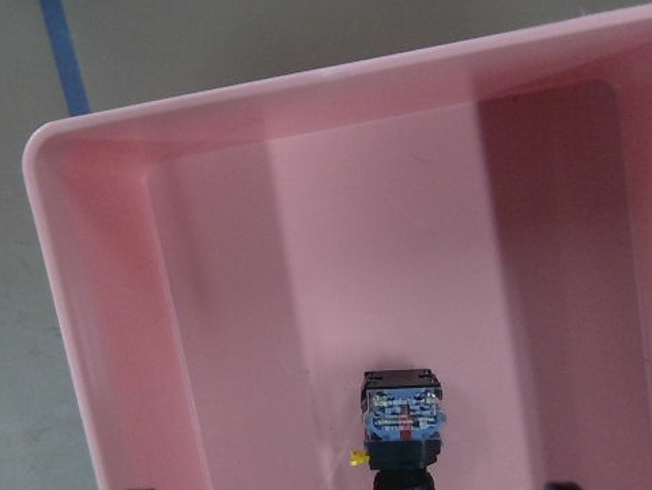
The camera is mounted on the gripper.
[request] The point at (184, 357) vs the point at (492, 41): is the first one farther from the camera? Yes or no?
[reply] Yes.
[request] How far is the point at (394, 222) from where the picture was taken?
[reply] ~29.8 centimetres.
[request] Please compute the straight-line distance between the point at (453, 436) and the point at (463, 106).
[reply] ~15.7 centimetres.
[request] Does the gap between the lens and the point at (26, 422) exceed 10 centimetres? Yes or no?
[reply] Yes.
[request] What distance is the point at (361, 86) from the camera at?
[reply] ~21.2 centimetres.
[request] Judging from the image, how far is the point at (184, 357) from the point at (26, 422)?
[reply] ~8.9 centimetres.
[request] Could you estimate how far the point at (463, 106) is from the camera?
[reply] ~29.3 centimetres.
[request] So how far away from us is the point at (453, 436) in this picture?
[reply] ~30.8 centimetres.
